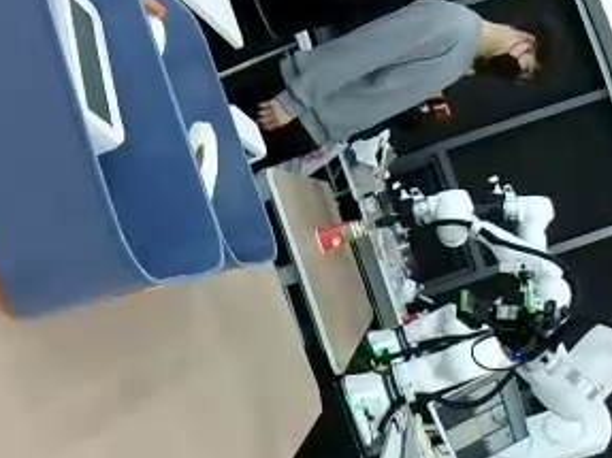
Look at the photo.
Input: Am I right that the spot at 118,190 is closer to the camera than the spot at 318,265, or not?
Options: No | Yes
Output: Yes
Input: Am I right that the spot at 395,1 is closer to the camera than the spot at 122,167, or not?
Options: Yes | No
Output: No
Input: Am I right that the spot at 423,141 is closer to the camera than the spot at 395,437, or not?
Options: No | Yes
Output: No
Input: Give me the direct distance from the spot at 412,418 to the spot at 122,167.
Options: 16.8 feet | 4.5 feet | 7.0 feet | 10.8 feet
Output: 7.0 feet
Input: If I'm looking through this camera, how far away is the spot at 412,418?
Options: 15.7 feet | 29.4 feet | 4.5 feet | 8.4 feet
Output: 8.4 feet
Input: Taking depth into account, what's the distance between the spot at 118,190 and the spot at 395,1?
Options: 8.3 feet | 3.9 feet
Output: 8.3 feet
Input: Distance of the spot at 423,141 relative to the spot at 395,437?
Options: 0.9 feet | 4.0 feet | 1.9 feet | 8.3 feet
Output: 8.3 feet
